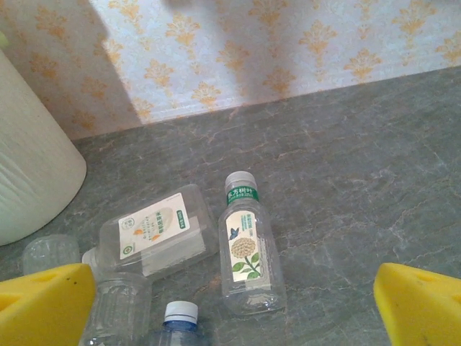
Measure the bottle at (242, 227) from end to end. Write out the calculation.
Actual span ≈ 16.3 cm
Edge pixels: (233, 173), (257, 312)
Span in pixels = √((257 - 233)² + (312 - 173)²) = 141 px
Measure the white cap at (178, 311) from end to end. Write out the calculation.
Actual span ≈ 3.1 cm
Edge pixels: (165, 310), (197, 313)
Span in pixels = √((197 - 165)² + (313 - 310)²) = 32 px
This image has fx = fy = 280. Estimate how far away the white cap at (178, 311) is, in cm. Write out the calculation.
Distance = focal length · actual span / span in pixels = 280 · 3.1 / 32 = 27.1 cm
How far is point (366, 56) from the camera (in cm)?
47.2
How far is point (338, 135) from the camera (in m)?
0.430
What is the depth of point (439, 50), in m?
0.456
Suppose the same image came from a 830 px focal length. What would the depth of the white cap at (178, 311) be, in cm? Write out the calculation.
Distance = focal length · actual span / span in pixels = 830 · 3.1 / 32 = 80.4 cm
